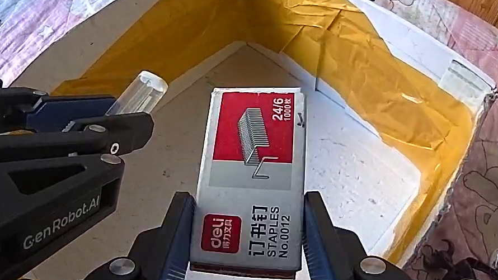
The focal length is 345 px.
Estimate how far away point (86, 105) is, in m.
0.157
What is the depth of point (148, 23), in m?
0.248
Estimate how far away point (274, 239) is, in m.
0.106
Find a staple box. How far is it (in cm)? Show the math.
Pixel: (249, 180)
Endpoints: (198, 180), (304, 183)
Size in pixels = sqrt((304 - 198)^2 + (183 - 180)^2) = 106 px
True size ≈ 3.7 cm
Depth = focal length * true size / size in pixels = 345 * 3.7 / 106 = 12.0 cm
